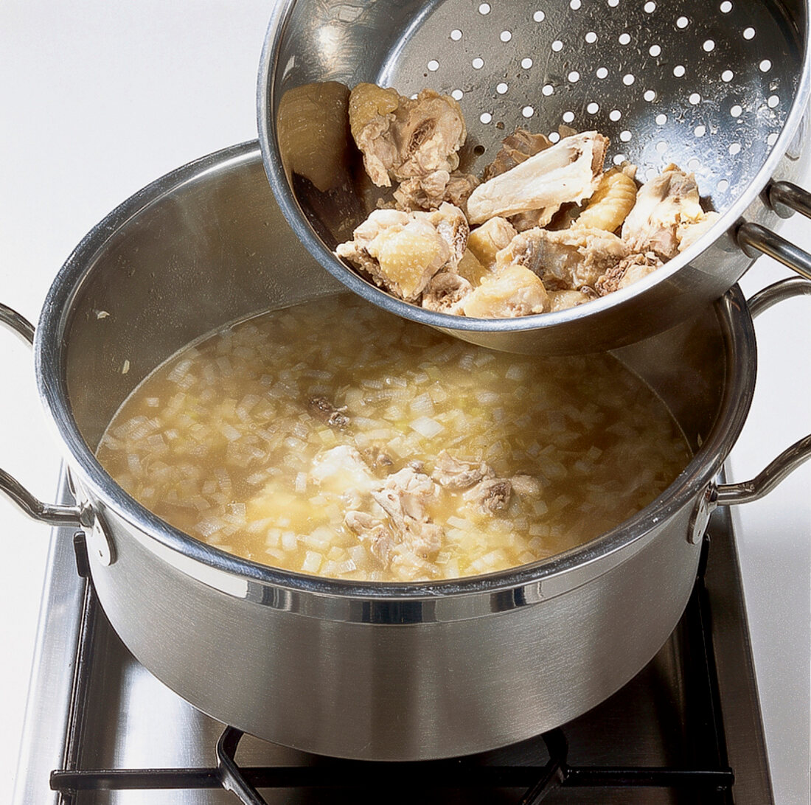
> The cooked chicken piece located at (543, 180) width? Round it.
The estimated width of the cooked chicken piece located at (543, 180) is 1 inch.
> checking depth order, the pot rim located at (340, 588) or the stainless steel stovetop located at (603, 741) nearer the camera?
Weighing the pot rim located at (340, 588) against the stainless steel stovetop located at (603, 741) for camera distance, the nearer is the pot rim.
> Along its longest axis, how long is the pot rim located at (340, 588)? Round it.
Tip to tip, the pot rim located at (340, 588) measures about 10 inches.
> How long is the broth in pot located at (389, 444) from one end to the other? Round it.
The real-world length of the broth in pot located at (389, 444) comes to approximately 10 inches.
